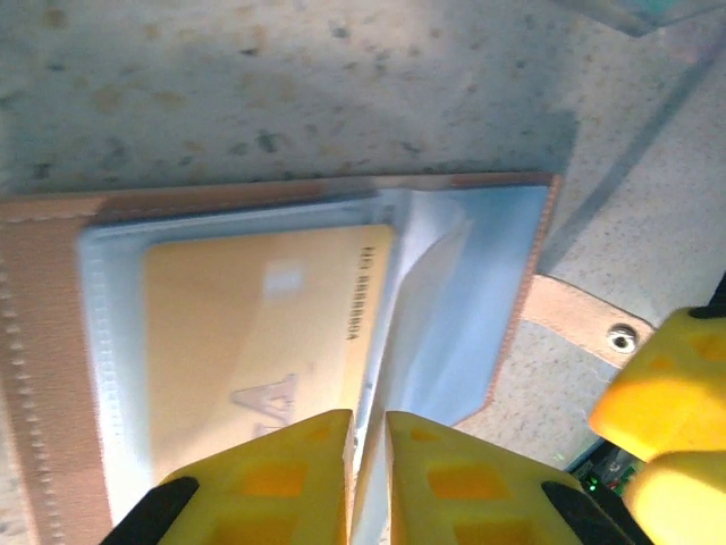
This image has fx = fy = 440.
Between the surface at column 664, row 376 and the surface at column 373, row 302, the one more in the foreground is the surface at column 664, row 376.
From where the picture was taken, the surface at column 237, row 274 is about 3.6 inches away.
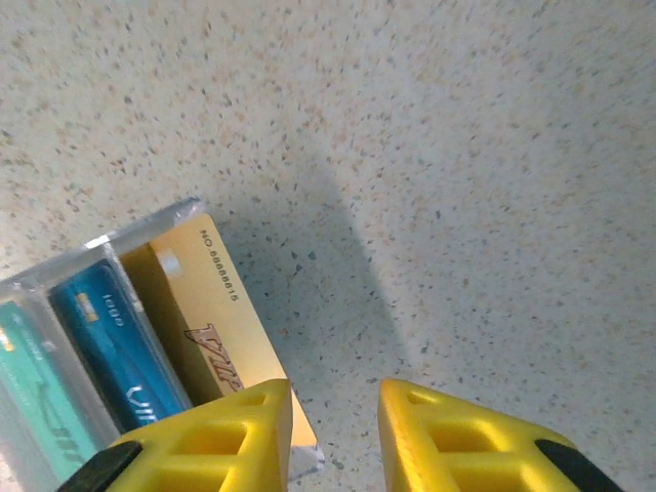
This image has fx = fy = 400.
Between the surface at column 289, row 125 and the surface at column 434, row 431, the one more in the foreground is the surface at column 434, row 431.
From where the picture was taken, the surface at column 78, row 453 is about 5.8 inches away.
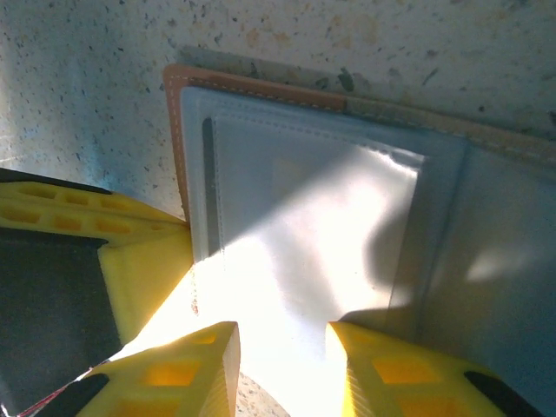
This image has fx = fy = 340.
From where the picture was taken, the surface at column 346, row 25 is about 2.7 inches away.
